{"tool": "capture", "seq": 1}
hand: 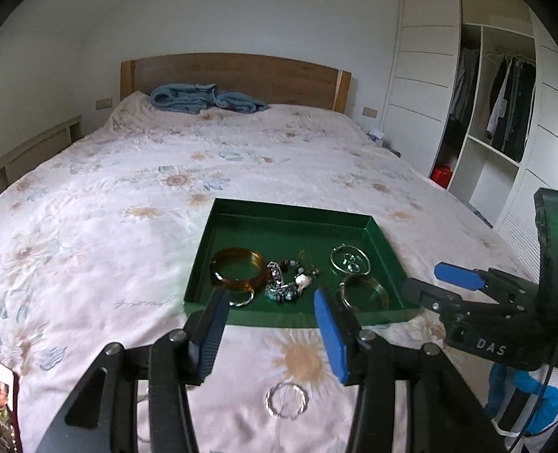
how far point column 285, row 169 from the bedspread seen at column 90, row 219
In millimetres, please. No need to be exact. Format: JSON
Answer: {"answer_mm": 513}
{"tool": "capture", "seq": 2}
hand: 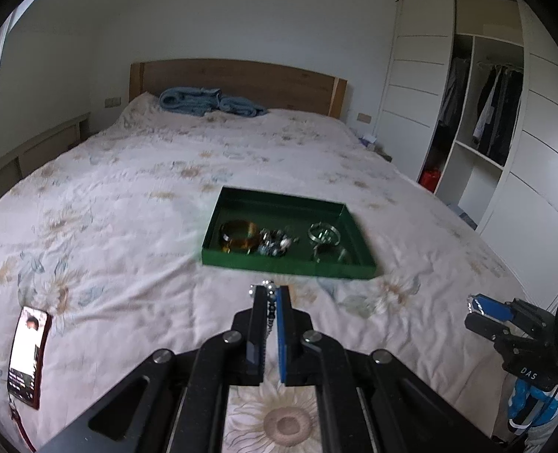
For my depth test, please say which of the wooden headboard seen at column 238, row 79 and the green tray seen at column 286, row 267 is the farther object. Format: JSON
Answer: {"answer": "wooden headboard"}
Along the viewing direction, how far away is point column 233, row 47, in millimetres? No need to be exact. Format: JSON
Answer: {"answer_mm": 1394}
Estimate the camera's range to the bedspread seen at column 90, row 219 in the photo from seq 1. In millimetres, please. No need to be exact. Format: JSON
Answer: {"answer_mm": 330}
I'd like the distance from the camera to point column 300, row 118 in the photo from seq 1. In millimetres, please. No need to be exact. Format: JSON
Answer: {"answer_mm": 1304}
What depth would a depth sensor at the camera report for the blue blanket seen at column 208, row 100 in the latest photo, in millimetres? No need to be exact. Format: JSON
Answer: {"answer_mm": 1307}
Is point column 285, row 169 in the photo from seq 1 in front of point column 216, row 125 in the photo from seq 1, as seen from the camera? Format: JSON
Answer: {"answer": true}
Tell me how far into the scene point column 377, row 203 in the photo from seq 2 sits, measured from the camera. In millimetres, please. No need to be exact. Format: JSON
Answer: {"answer_mm": 655}
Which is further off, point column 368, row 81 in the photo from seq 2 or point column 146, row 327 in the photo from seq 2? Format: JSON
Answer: {"answer": "point column 368, row 81 in the photo from seq 2"}
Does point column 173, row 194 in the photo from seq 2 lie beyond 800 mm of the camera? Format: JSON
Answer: {"answer": false}
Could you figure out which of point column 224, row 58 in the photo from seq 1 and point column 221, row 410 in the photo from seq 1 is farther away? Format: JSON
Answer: {"answer": "point column 224, row 58 in the photo from seq 1"}
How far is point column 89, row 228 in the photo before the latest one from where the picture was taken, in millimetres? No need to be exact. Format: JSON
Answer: {"answer_mm": 310}
